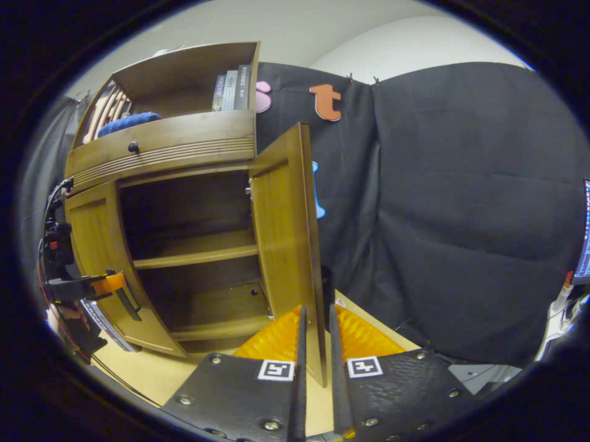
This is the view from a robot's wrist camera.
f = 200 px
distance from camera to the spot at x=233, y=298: 67.9cm
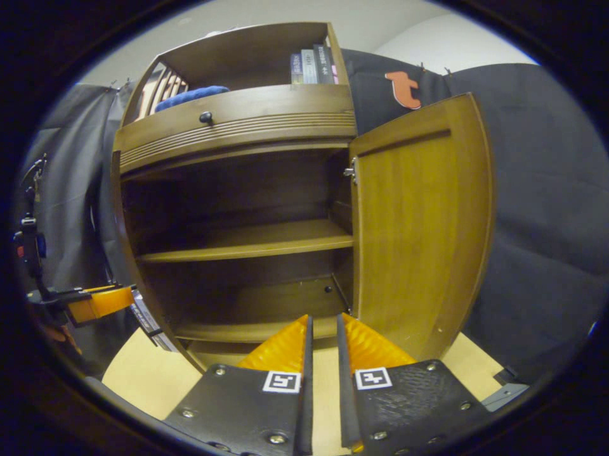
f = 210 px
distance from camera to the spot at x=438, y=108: 11.8cm
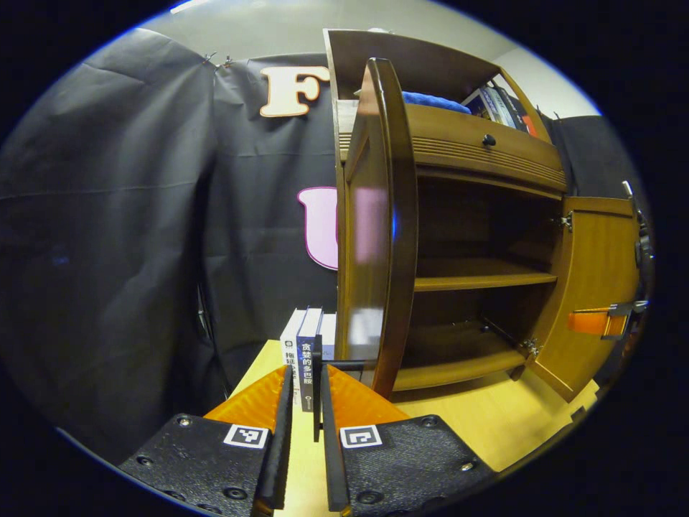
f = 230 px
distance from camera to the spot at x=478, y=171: 30.2cm
